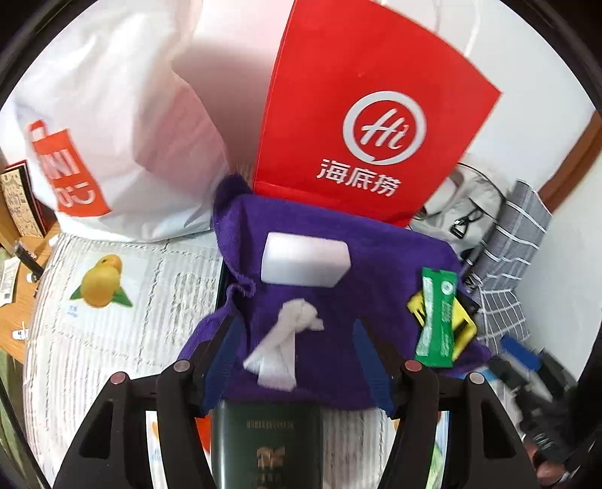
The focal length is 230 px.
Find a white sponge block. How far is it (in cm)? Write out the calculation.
Pixel: (305, 263)
Opposite edges: (262, 256), (350, 267)
Apparent size = √((350 − 262)² + (267 − 256)²) = 89 px
Actual size ≈ 8.3 cm
Depth = focal length × actual size / apparent size = 230 × 8.3 / 89 = 21.4 cm
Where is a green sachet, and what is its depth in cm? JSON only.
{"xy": [437, 320], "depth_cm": 24.3}
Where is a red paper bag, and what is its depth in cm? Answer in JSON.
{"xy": [361, 113], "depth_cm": 17.1}
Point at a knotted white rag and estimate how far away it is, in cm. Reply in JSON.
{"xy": [286, 339], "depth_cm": 19.6}
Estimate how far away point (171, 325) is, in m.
0.19
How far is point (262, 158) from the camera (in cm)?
22.1
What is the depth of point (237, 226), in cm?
22.9
